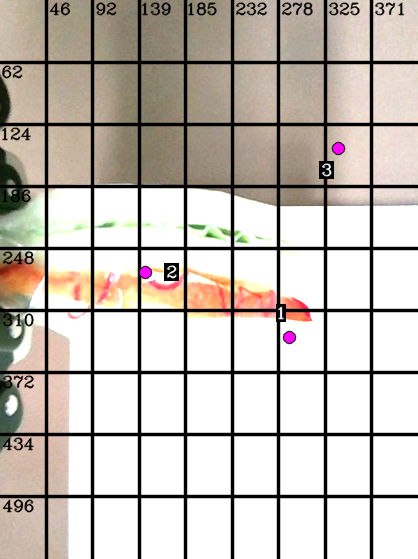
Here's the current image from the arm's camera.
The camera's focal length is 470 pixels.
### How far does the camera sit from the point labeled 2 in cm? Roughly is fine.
13

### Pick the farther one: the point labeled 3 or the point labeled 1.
point labeled 3

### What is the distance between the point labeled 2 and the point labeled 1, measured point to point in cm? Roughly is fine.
5

